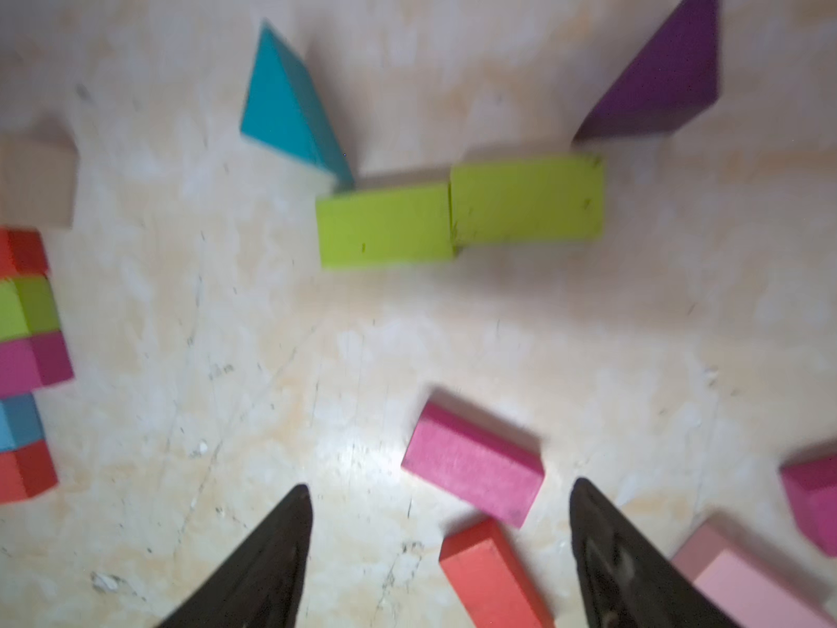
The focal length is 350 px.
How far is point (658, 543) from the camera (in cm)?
16.5
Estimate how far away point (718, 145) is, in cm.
14.3
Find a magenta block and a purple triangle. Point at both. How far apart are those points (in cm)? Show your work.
Magenta block: at (463, 459), depth ≈ 16.0 cm
Purple triangle: at (665, 88), depth ≈ 11.8 cm
Gap in the image plane ≈ 14.7 cm
Depth gap = 16.0 - 11.8 = 4.2 cm
Straight-line distance = sqrt(gap in the image plane^2 + depth gap^2) = sqrt(14.7^2 + 4.2^2) = 15.3 cm
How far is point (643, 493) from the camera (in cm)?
16.4
